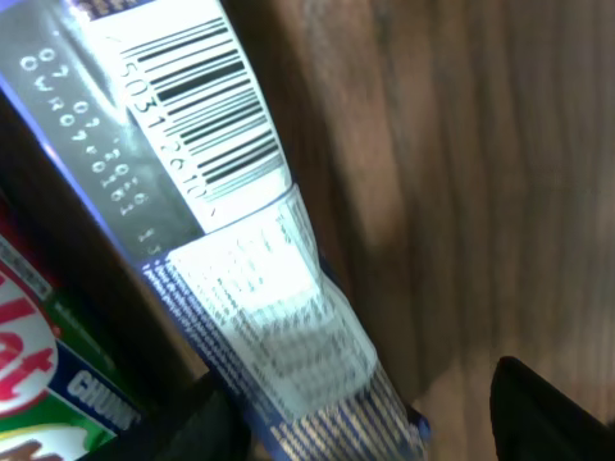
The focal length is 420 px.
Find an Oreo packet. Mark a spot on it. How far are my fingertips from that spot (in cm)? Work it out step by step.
Where the fingertips would meet: pixel (365, 378), depth ≈ 9.5 cm
Oreo packet: pixel (123, 72), depth ≈ 5.3 cm
Forward = object depth - fingertip depth = 5.3 - 9.5 = -4.2 cm
Right of the fingertips ≈ -3.1 cm
Down from the fingertips ≈ -5.4 cm
Distance = √(forward² + right² + down²) = √((-4.2)² + (-3.1)² + (-5.4)²) = 7.5 cm
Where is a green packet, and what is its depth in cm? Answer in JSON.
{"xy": [46, 407], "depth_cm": 6.6}
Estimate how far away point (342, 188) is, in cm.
9.3
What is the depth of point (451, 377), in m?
0.127
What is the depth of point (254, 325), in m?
0.071
